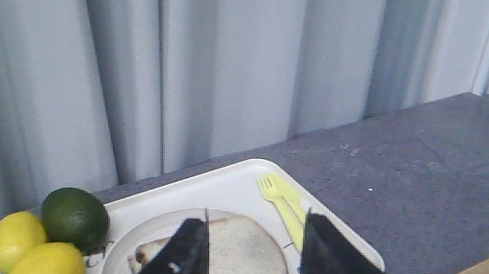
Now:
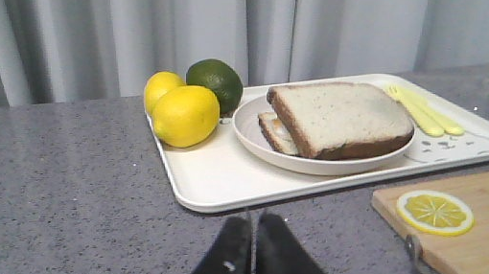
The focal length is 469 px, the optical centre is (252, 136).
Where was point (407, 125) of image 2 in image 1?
[281, 270]
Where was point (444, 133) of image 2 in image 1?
hidden
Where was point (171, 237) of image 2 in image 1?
out of view
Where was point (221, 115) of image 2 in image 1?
[88, 250]
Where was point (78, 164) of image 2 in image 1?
out of view
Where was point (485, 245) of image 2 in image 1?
out of view
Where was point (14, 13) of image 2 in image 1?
out of view
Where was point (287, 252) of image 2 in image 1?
on the gripper
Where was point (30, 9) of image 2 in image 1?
out of view
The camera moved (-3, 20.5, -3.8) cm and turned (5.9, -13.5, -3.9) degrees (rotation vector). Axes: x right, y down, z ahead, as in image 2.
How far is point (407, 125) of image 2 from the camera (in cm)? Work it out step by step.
In image 1: (281, 270)
Lens distortion: small
Corrected for the turn = (281, 270) rotated by (-5.9, 13.5, 3.9) degrees = (387, 337)
Disparity in y = 337 - 125 = 212 px
Pixels from centre = 337 - 136 = 201 px
Depth = (focal length * move down - pixels from centre * move ahead) / disparity = (469 * 20.5 - 201 * (-3.8)) / 212 = (9614.5 - (-763.8)) / 212 = 10378.3 / 212 = 49.0 cm
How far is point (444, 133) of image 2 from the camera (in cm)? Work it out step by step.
In image 1: hidden, so can't triangulate
Depth: about 54.6 cm
